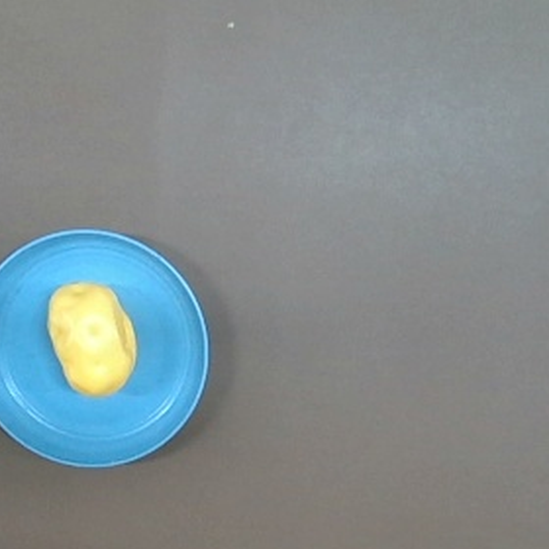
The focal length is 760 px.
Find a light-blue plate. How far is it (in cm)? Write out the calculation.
Location: (73, 430)
Edges: (89, 230), (89, 465)
Apparent size = 465 - 230 = 235 px
Physical size ≈ 19.7 cm
Depth = focal length * physical size / apparent size = 760 * 19.7 / 235 = 63.7 cm
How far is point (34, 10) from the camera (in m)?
0.60
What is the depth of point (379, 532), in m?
0.66
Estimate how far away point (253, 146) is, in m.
0.61
